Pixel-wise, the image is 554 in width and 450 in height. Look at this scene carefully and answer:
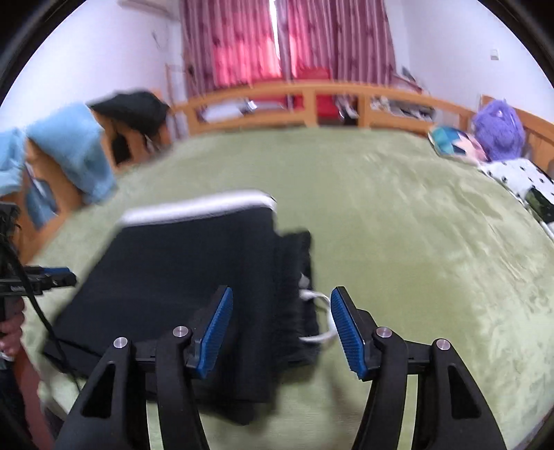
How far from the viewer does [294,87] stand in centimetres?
84.7

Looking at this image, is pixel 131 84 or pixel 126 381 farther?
pixel 131 84

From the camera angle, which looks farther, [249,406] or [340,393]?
[340,393]

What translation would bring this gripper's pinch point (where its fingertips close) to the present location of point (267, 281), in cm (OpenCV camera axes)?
(-1.2, 0.4, 5.7)

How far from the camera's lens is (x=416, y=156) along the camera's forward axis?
0.643m

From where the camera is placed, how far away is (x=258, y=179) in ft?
1.728

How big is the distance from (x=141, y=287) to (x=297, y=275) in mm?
181

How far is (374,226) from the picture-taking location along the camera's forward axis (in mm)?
336

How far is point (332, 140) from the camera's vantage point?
2.572 ft

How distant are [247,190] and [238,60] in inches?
88.57

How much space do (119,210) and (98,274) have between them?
14.11 inches

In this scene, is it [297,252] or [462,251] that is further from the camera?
[462,251]

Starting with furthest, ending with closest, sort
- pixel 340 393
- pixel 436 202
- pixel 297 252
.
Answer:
pixel 436 202
pixel 297 252
pixel 340 393

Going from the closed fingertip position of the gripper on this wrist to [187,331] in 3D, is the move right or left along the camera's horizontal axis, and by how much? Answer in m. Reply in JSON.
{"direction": "left", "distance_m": 0.037}

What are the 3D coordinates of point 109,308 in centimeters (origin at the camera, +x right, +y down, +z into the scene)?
(-20.6, 8.7, 18.6)

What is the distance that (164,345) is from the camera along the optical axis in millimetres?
63

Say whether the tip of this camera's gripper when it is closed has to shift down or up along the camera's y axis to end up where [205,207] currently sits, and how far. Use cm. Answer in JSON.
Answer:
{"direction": "up", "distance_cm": 7.7}

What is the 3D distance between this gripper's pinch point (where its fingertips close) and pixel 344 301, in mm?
44

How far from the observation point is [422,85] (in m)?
1.328

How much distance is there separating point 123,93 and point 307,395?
1168 mm

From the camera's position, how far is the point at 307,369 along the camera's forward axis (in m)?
0.168

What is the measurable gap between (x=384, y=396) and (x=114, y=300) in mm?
280

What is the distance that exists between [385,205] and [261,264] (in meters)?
0.306

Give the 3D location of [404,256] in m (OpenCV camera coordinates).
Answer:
(0.180, 0.029, 0.273)

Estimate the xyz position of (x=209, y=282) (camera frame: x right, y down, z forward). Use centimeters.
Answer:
(-7.1, 4.6, 20.2)

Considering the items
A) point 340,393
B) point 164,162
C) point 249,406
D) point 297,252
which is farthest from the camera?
point 164,162

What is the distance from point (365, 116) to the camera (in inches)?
35.10
